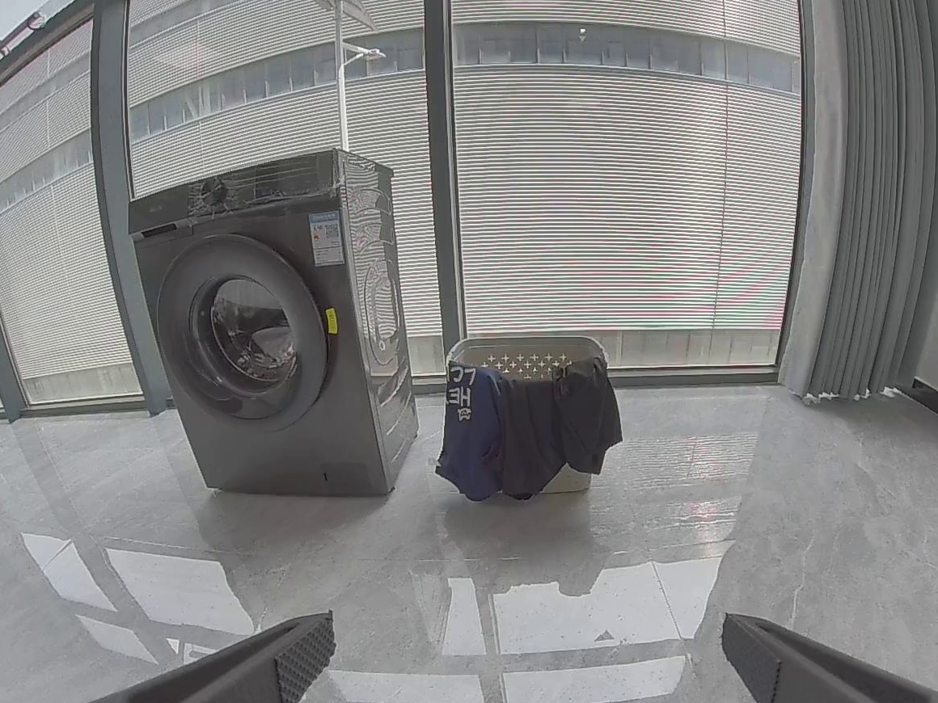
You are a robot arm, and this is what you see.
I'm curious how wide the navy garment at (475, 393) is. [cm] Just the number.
14.0
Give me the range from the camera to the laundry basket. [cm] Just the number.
117.8
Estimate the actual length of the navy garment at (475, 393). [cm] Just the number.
30.2
